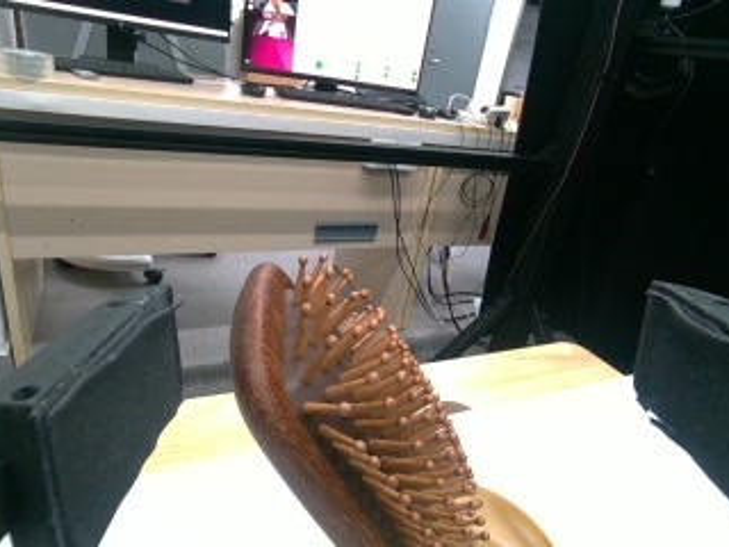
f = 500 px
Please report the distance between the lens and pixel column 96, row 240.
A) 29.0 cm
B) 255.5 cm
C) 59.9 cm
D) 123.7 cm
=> D)
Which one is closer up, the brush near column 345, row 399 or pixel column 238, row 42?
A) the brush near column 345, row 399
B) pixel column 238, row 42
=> A)
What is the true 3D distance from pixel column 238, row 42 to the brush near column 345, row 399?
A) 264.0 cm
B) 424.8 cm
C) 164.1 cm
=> C)
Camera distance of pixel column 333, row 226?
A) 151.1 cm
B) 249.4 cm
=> A)
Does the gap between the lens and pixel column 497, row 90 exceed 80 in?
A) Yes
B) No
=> A)
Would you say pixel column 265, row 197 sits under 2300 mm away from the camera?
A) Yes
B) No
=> A)
